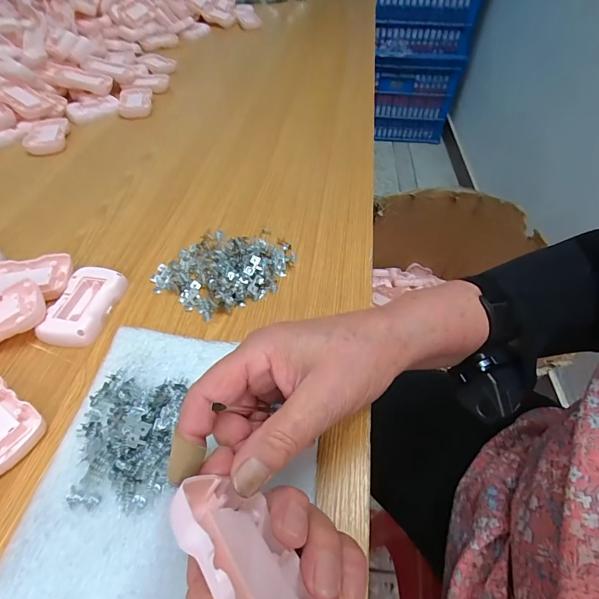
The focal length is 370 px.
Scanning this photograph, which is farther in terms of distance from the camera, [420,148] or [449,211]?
[420,148]

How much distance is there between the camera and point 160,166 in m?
0.538

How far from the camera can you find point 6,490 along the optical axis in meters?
0.257

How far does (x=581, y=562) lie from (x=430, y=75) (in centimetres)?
190.3

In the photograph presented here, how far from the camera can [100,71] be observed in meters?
0.666

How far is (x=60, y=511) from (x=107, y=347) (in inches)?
5.28

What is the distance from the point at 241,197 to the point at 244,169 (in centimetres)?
9.6

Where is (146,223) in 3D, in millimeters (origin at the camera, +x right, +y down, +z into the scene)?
(-191, -96, 458)

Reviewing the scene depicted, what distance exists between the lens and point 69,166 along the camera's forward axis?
1.757 ft

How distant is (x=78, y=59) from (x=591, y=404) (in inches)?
36.34

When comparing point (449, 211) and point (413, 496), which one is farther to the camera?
point (449, 211)

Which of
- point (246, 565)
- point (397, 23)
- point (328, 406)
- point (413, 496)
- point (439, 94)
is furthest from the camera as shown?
point (439, 94)

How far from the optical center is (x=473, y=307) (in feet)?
0.809

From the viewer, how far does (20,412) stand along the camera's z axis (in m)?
0.283

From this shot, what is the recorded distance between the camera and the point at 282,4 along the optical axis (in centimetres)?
112.1

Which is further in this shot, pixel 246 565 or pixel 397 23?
pixel 397 23

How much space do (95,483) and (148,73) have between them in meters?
0.783

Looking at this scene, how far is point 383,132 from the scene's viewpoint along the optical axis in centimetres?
192.2

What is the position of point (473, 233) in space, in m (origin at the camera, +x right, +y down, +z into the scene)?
(0.539, -0.203, 1.135)

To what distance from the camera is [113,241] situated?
43.4cm

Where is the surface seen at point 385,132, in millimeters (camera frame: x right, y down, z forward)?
(448, -874, 1919)

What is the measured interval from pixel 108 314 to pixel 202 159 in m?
0.303

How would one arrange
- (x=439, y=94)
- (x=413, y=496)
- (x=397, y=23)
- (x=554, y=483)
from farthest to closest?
(x=439, y=94)
(x=397, y=23)
(x=413, y=496)
(x=554, y=483)
